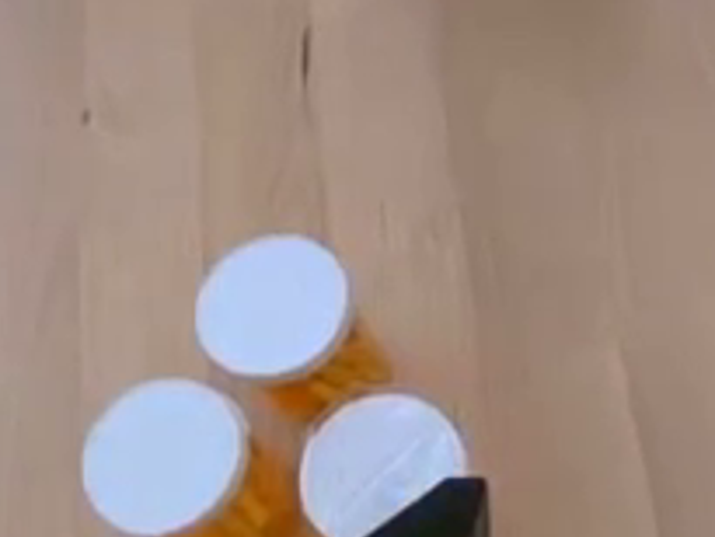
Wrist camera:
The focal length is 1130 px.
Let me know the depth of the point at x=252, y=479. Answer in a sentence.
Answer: The point at x=252, y=479 lies at roughly 33.2 cm from the camera.
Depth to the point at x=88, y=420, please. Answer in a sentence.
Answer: The point at x=88, y=420 sits 41.0 cm from the camera.
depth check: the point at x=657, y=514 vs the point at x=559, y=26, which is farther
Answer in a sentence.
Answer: Given the point at x=657, y=514 and the point at x=559, y=26, the farther one from the lens is the point at x=559, y=26.
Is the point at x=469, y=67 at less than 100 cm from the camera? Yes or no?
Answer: Yes.
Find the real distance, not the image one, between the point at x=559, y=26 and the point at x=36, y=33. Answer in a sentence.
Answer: The estimated distance from the point at x=36, y=33 to the point at x=559, y=26 is 21.4 cm.
